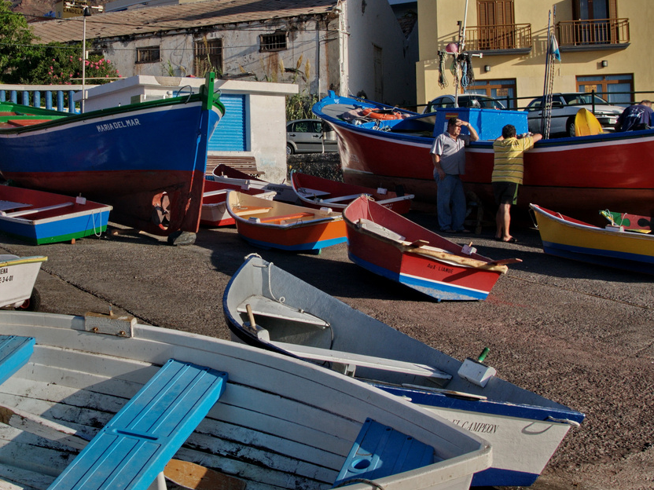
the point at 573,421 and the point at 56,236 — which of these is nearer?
the point at 573,421

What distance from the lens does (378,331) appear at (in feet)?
14.3

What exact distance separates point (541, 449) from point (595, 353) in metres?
2.65

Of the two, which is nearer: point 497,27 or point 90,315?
point 90,315

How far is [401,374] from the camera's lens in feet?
12.6

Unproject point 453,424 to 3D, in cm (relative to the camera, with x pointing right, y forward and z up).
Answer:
(46, 273, -68)

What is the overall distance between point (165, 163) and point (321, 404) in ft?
21.0

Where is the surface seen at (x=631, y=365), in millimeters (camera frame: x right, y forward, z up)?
(2195, 5412, -861)

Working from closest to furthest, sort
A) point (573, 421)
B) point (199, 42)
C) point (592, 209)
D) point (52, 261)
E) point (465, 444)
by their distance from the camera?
1. point (465, 444)
2. point (573, 421)
3. point (52, 261)
4. point (592, 209)
5. point (199, 42)

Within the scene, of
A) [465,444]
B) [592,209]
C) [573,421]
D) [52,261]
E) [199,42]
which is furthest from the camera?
[199,42]

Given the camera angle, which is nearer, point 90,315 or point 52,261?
point 90,315

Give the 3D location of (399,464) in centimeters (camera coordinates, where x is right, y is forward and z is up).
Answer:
(24, 257, -80)

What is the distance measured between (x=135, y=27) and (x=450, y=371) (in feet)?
87.3

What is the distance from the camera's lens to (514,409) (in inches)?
124

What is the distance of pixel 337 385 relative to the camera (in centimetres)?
297

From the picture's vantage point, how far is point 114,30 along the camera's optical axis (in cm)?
2687

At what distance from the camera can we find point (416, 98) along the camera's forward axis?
28.6 metres

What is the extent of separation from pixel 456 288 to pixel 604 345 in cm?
137

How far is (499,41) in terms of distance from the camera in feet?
82.8

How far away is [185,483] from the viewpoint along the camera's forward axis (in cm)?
288

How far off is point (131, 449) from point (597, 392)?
10.9 ft

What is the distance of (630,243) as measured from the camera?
8.26m

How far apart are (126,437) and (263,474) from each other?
639 mm
